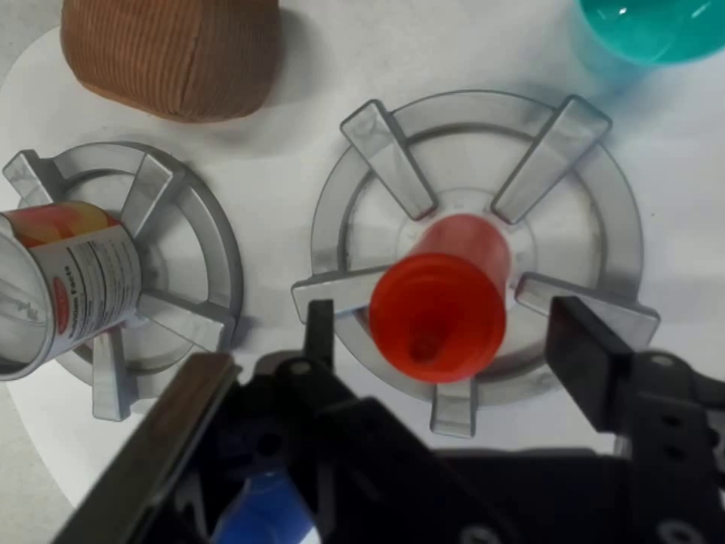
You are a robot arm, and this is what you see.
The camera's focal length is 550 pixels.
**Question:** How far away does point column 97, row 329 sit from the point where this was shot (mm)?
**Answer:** Approx. 236 millimetres

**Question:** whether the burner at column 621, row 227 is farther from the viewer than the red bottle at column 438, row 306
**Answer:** Yes

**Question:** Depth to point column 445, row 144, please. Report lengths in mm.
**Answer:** Approx. 225 millimetres

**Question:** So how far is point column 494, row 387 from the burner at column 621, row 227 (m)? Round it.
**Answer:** Approx. 0.08 metres

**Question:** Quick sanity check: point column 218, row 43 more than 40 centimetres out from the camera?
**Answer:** No

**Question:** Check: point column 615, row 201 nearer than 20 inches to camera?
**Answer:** Yes

